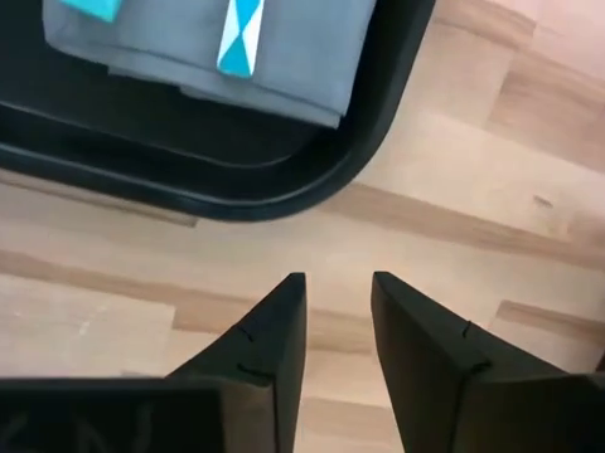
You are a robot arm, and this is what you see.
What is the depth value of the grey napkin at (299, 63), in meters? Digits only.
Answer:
0.174
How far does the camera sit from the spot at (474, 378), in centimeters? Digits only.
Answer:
5.9
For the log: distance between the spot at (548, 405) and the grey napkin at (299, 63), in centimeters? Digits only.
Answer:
16.0
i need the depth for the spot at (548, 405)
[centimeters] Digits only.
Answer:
4.3
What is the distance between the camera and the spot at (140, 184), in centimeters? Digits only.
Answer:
17.4
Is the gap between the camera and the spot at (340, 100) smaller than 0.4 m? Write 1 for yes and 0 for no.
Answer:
1
